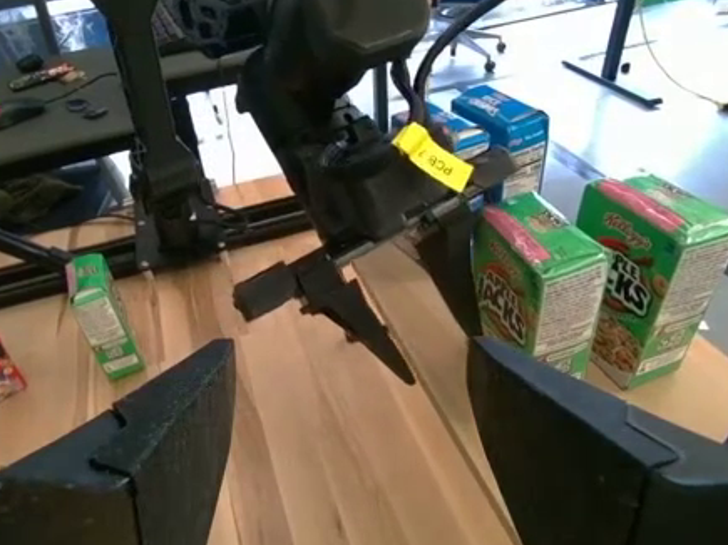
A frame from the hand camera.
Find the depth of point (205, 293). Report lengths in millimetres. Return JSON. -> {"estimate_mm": 698}
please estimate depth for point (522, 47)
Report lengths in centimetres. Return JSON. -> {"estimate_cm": 386.1}
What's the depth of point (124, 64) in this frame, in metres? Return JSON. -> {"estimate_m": 0.535}
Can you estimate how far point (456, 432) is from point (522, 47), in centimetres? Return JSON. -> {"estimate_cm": 401.7}
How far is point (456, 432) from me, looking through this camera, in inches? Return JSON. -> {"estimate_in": 14.0}
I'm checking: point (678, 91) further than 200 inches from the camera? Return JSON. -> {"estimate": false}
